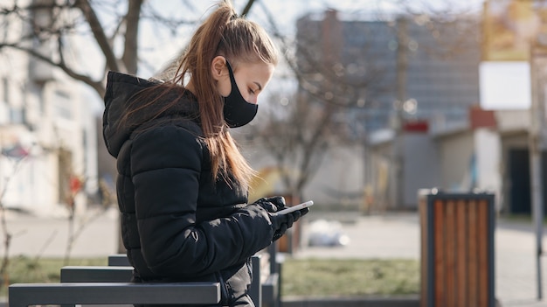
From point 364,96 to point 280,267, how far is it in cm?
1283

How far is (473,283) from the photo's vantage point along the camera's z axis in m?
11.5

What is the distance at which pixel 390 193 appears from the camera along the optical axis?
2873 inches

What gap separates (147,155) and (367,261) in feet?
52.0

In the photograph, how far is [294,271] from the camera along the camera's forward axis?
56.0 feet

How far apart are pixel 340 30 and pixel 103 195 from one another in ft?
38.3

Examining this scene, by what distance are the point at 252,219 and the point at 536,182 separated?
12026 mm

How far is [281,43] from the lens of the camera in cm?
1684

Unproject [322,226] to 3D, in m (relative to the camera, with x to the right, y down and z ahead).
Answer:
(1.13, 1.68, 29.56)

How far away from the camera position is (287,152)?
5765cm

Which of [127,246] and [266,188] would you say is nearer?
[127,246]

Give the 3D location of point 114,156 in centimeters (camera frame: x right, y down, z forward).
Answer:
(-49, 1, 397)

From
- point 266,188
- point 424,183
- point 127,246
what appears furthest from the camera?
point 424,183

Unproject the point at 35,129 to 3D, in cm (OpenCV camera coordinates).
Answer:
(-1177, -117, 6367)

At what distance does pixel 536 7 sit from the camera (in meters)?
15.3

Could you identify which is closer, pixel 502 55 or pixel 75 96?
pixel 502 55

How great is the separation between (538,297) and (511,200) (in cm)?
4518

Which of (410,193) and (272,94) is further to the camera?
(410,193)

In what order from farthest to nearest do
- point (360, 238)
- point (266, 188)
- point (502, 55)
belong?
point (266, 188) > point (360, 238) > point (502, 55)

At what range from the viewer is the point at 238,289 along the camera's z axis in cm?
391

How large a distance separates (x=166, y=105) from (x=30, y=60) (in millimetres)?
63656

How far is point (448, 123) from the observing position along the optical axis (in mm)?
69078

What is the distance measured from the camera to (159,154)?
11.4ft
